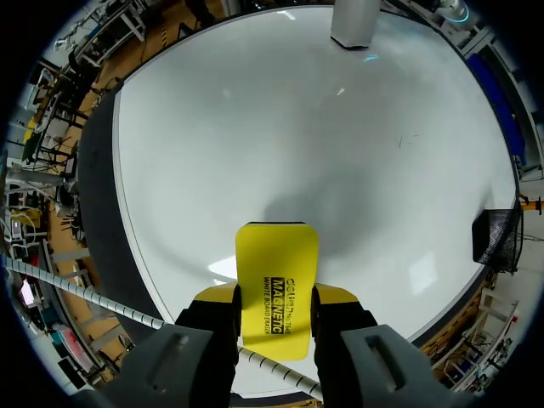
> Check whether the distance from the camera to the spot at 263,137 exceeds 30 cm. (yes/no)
no
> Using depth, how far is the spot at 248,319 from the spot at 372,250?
13.0 cm
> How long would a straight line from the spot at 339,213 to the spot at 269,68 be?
18.2 cm
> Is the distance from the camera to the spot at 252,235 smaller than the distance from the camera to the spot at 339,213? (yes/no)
yes
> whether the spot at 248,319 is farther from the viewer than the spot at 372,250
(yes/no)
no
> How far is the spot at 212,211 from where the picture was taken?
16.3 cm
